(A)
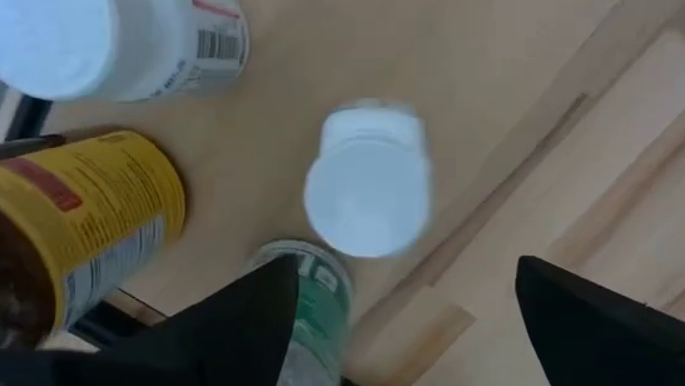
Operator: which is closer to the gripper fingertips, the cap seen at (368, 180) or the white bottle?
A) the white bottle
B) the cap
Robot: B)
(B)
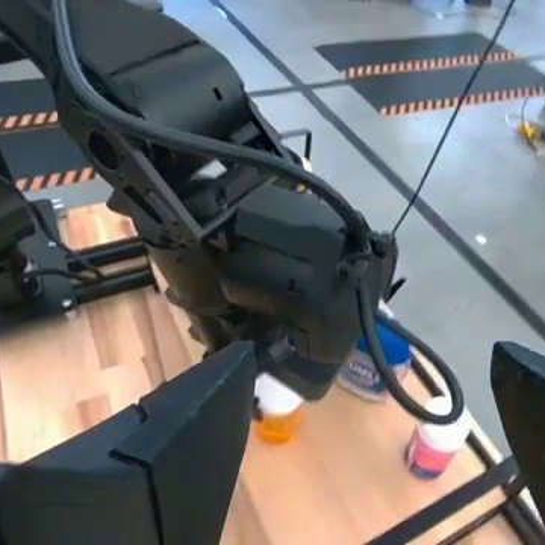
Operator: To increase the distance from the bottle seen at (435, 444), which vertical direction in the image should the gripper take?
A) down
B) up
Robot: B)
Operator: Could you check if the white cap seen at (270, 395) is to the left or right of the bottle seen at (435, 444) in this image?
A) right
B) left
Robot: B)
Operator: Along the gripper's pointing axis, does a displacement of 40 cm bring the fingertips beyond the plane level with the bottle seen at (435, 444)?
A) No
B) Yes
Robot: B)
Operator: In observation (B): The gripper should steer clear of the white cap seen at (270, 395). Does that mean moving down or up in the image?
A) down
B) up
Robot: B)
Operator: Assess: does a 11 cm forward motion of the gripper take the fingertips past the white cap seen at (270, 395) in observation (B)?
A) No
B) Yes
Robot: A)
